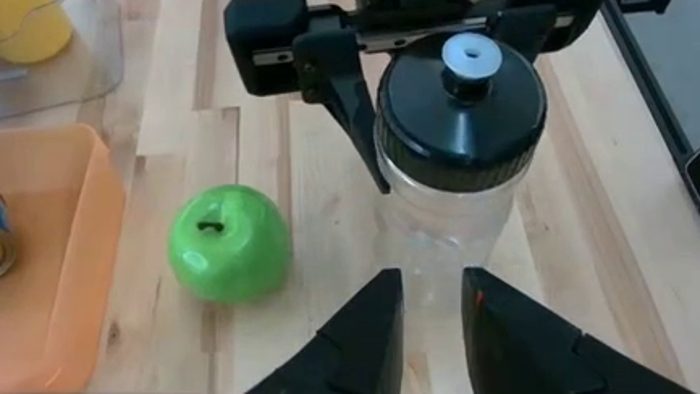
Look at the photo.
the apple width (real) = 0.075 m
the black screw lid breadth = 0.064 m
